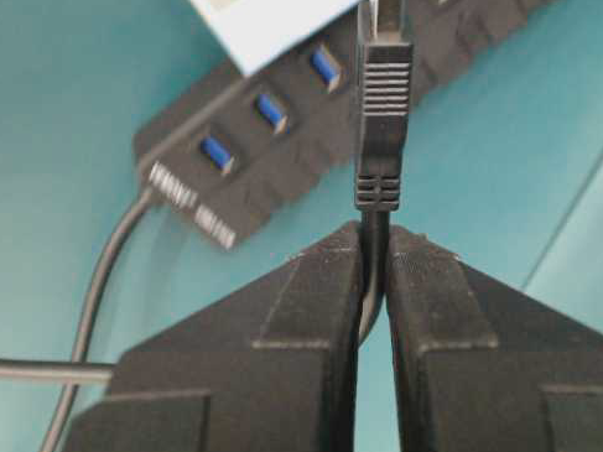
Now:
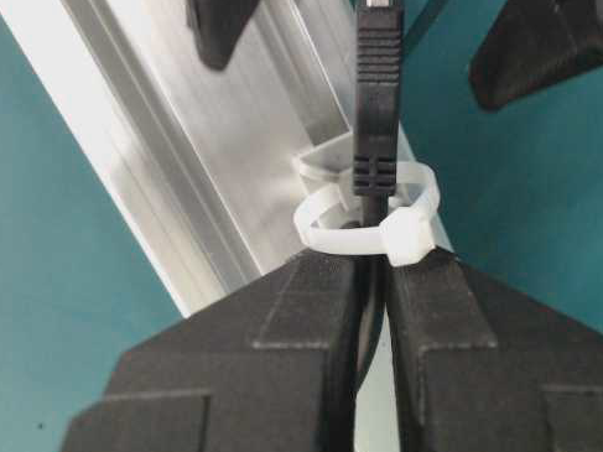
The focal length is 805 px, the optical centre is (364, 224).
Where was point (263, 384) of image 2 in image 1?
on the gripper
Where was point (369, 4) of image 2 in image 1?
moved
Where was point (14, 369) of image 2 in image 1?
out of view
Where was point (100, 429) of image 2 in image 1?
on the gripper
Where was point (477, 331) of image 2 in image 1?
on the gripper
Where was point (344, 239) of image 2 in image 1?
moved
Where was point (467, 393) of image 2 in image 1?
on the gripper
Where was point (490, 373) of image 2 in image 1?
on the gripper
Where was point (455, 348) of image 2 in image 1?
on the gripper
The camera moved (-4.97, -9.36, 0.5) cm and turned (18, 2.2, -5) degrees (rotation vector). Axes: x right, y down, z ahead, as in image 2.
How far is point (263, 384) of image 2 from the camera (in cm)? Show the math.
Same point in image 1: it moves with the camera, so can't triangulate
Depth ~ 7.7 cm
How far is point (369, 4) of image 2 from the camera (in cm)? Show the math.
Same point in image 1: it moved, so can't triangulate
Depth ~ 13.1 cm
